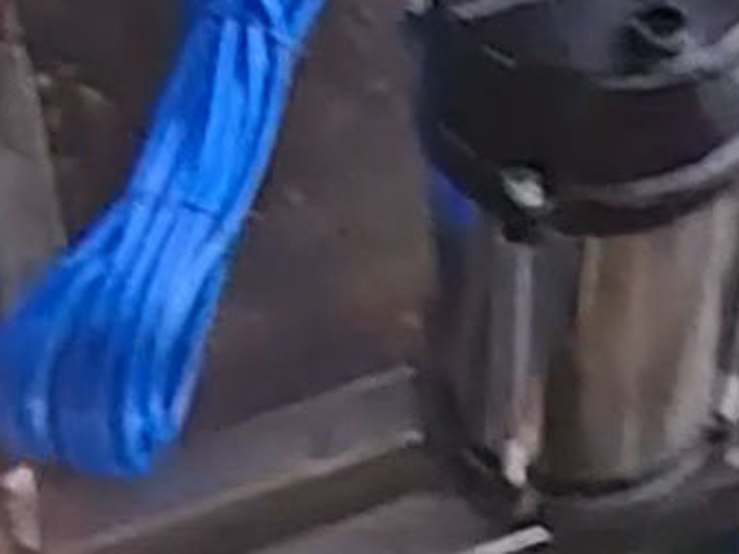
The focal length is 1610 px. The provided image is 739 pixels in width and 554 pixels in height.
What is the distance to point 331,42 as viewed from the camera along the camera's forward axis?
0.831 metres

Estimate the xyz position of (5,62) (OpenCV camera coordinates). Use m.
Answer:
(-0.183, -0.110, 0.847)

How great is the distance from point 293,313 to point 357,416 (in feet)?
0.213

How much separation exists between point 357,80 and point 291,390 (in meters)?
0.178

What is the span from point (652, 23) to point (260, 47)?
350 mm

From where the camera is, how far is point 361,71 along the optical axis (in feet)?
2.708

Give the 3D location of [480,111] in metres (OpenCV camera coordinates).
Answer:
(0.036, -0.054, 0.520)

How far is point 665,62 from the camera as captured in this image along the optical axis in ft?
1.534

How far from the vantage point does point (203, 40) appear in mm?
797

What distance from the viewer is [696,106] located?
19.34 inches

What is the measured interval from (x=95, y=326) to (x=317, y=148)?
0.160 m

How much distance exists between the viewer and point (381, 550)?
66.4 centimetres

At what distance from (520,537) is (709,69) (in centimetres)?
25.4

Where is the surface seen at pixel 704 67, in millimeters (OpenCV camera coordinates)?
(100, -63, 474)

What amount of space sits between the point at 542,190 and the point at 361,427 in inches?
9.02

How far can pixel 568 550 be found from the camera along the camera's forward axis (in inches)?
26.49

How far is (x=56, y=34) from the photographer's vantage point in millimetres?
858

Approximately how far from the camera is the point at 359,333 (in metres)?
0.739
